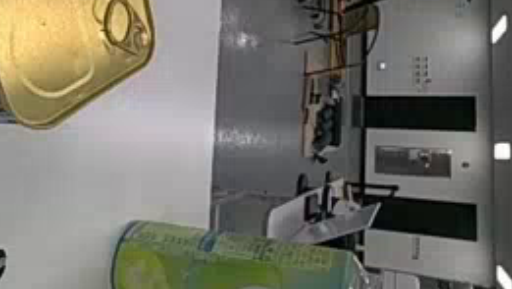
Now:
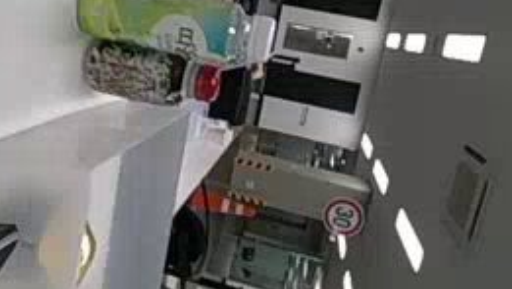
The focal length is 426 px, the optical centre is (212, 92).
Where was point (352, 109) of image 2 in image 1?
[473, 235]
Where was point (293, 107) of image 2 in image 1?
[400, 238]
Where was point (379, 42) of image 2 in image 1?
[485, 153]
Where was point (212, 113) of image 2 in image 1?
hidden
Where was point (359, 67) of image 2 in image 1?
[469, 185]
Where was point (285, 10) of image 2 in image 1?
[370, 134]
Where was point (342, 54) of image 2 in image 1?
[444, 171]
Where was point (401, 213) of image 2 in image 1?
out of view
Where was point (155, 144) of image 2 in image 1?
out of view
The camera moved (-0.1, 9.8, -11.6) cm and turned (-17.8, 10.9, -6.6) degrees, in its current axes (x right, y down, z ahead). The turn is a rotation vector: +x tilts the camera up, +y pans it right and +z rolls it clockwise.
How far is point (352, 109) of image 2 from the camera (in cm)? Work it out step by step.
Same point in image 1: (473, 235)
Lens distortion: small
Corrected for the turn = (473, 235) rotated by (17.8, -10.9, 6.6) degrees = (353, 112)
Shift in y = 112 - 109 = 3 px, too small to triangulate
Depth ≈ 846.1 cm
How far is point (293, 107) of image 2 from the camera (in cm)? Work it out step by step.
Same point in image 1: (400, 238)
Lens distortion: small
Corrected for the turn = (400, 238) rotated by (17.8, -10.9, 6.6) degrees = (293, 110)
Shift in y = 110 - 107 = 3 px, too small to triangulate
Depth ≈ 875.8 cm
